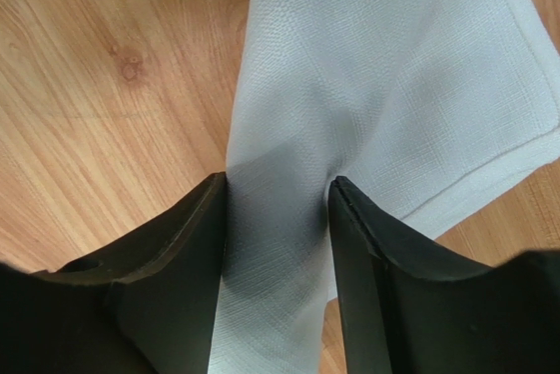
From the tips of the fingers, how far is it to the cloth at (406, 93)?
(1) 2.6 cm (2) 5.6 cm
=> 2
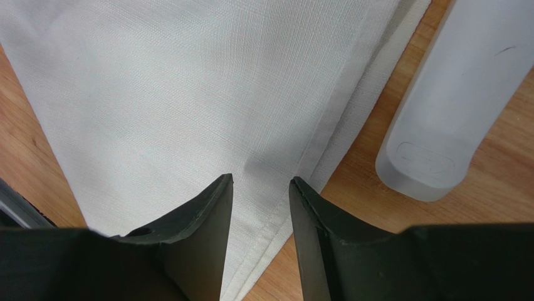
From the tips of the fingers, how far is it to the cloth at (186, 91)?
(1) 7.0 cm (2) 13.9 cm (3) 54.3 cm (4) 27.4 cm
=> 1
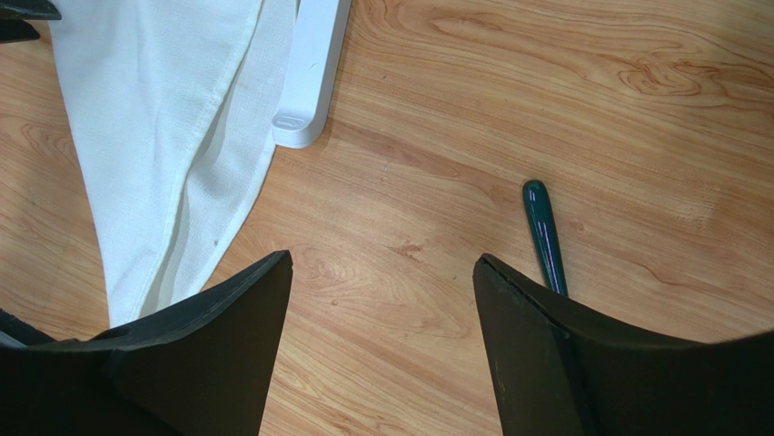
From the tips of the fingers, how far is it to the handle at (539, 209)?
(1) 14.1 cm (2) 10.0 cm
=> 1
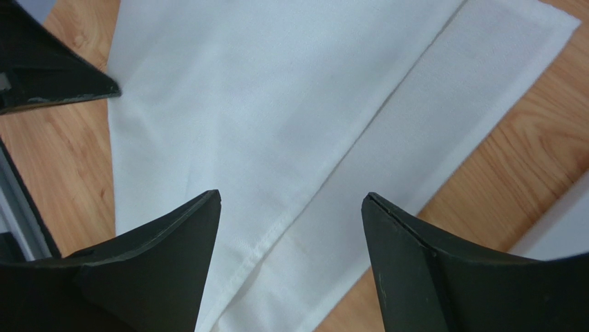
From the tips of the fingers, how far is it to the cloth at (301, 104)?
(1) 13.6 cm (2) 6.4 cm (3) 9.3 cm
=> 3
